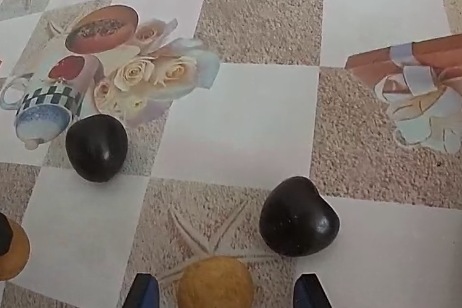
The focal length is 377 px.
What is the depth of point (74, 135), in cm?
15.3
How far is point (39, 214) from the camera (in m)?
0.17
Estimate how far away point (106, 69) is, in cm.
19.3
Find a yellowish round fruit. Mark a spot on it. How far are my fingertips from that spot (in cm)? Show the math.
Where the fingertips would meet: pixel (225, 291), depth ≈ 12.9 cm
Yellowish round fruit: pixel (216, 294), depth ≈ 11.5 cm
Forward = object depth - fingertip depth = 11.5 - 12.9 = -1.4 cm
Right of the fingertips ≈ -0.3 cm
Down from the fingertips ≈ -0.3 cm
Total distance = √(forward² + right² + down²) = √((-1.4)² + (-0.3)² + (-0.3)²) = 1.5 cm
